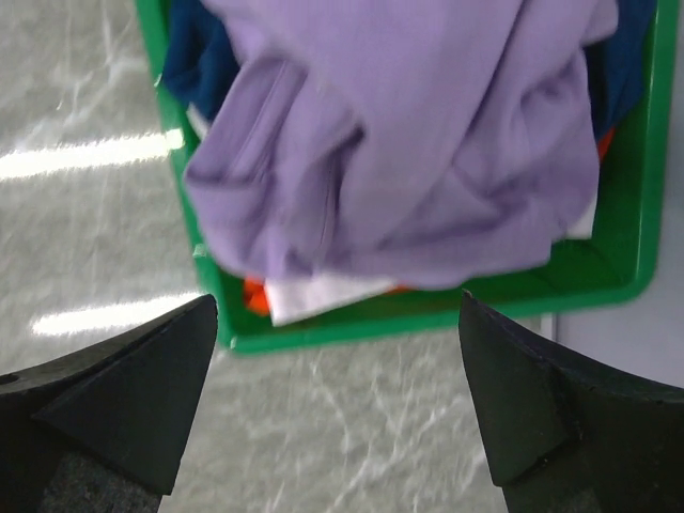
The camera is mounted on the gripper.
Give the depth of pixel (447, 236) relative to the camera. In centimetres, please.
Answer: 18.3
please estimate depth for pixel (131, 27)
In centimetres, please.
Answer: 23.8
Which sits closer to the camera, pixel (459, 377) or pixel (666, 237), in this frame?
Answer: pixel (666, 237)
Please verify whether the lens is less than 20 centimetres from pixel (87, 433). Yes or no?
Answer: yes
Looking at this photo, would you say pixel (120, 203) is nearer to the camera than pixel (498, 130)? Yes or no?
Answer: no
